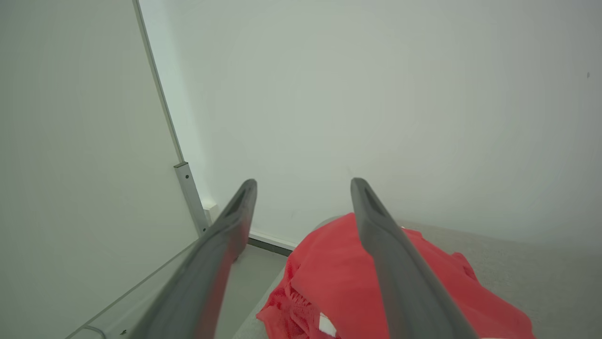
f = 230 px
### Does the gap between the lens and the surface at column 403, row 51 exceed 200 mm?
Yes

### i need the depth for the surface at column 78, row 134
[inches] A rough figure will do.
Looks like 21 in.

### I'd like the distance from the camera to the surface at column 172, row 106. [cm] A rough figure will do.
76 cm or so.

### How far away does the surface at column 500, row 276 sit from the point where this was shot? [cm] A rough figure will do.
I'd say 29 cm.

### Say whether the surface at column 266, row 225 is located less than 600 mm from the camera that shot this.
No

